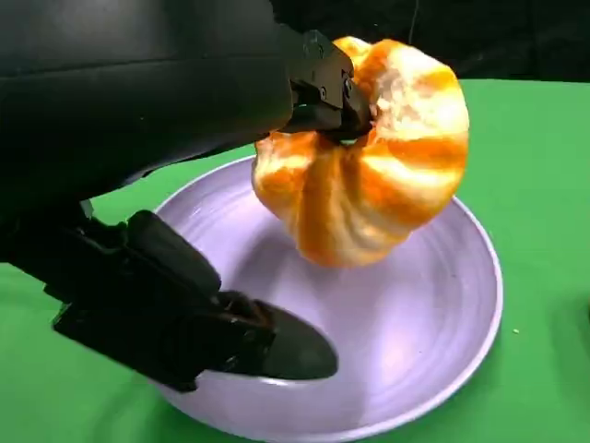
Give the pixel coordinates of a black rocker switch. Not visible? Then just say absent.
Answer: absent
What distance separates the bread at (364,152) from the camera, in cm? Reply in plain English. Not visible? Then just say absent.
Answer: 14.6 centimetres from the camera.
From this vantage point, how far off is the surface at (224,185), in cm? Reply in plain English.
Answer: Around 25.0 centimetres.
